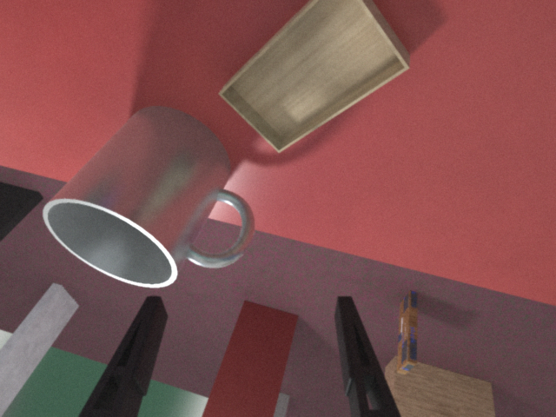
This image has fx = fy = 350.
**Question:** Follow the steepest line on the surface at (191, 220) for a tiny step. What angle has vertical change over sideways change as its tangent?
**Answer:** ~90°

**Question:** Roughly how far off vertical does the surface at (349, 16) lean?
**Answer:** ~90°

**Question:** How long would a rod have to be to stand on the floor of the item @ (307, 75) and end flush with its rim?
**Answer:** ~1.3 cm

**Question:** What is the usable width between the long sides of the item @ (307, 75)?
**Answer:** ~5.1 cm

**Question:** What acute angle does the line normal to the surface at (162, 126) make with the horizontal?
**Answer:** ~0°

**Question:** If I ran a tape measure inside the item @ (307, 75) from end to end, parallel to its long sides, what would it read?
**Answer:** ~9.2 cm

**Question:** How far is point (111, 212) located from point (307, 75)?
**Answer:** ~13.5 cm

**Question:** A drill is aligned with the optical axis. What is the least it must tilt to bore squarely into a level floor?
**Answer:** ~50°

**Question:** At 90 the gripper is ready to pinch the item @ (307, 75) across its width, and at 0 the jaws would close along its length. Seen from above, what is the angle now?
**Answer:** ~45°

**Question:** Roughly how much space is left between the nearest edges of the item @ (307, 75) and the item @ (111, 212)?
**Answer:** ~4.0 cm

